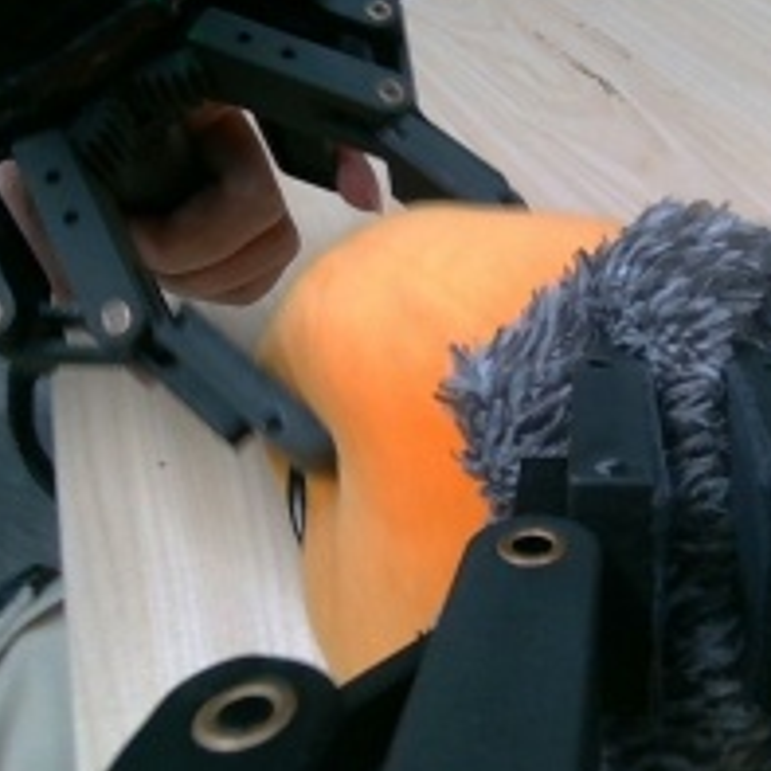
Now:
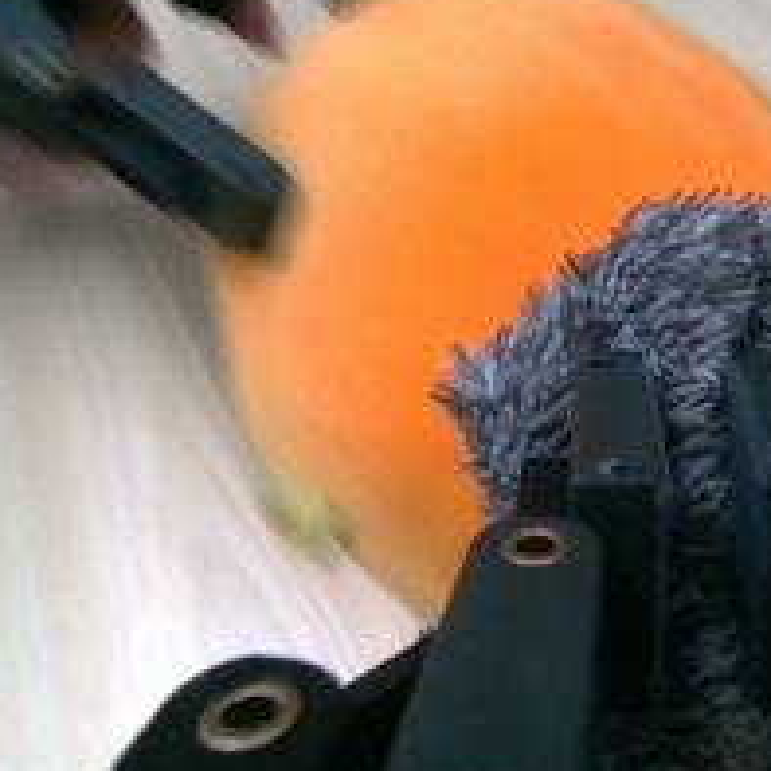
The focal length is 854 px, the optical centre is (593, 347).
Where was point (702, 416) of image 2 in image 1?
moved
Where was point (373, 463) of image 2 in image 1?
hidden
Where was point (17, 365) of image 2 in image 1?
[185, 446]
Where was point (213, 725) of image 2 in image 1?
on the gripper
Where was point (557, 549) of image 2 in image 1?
on the gripper
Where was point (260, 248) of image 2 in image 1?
moved
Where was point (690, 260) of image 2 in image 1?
moved
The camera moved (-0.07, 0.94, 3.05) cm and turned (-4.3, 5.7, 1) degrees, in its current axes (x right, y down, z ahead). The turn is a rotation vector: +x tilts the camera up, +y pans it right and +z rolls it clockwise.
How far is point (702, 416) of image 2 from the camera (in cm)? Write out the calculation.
In image 1: it moved, so can't triangulate
Estimated depth: about 9.8 cm
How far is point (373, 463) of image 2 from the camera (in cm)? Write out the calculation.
In image 1: hidden, so can't triangulate
Estimated depth: about 13.0 cm
